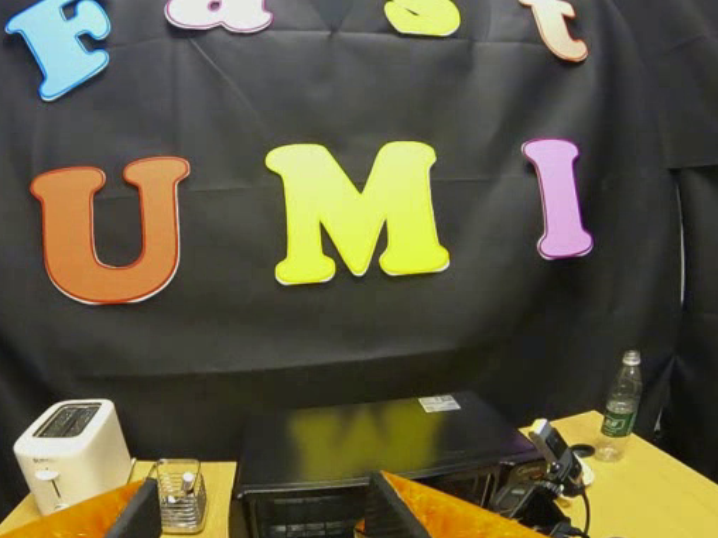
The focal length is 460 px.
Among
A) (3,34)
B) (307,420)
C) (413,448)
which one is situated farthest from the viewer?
(3,34)

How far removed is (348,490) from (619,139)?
1085mm

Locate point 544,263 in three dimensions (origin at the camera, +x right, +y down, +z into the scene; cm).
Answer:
(39.9, -1.7, 90.6)

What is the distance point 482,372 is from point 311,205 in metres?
0.509

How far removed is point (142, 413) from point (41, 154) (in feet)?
2.020

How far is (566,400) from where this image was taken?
946 mm

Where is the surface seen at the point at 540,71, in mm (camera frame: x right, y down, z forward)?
(458, -531, 926)

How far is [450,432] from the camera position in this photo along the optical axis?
489 millimetres

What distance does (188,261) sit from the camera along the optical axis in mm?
761

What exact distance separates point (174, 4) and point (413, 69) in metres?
0.531

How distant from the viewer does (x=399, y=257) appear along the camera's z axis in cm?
84.7

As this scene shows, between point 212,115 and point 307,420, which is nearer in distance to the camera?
point 307,420

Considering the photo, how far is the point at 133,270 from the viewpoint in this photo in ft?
2.415

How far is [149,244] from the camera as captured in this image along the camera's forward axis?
0.746m

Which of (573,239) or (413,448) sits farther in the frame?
(573,239)

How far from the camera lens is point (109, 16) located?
0.714 m

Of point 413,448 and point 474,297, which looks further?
point 474,297

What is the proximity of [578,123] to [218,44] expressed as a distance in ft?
2.697

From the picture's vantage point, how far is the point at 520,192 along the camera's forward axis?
0.893 metres

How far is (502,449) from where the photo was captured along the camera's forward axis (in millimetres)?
433

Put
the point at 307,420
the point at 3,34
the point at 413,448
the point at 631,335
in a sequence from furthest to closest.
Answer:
1. the point at 631,335
2. the point at 3,34
3. the point at 307,420
4. the point at 413,448

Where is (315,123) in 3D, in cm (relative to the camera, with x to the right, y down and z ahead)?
(-7.3, -31.9, 82.7)

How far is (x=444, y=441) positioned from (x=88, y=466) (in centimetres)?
46.1
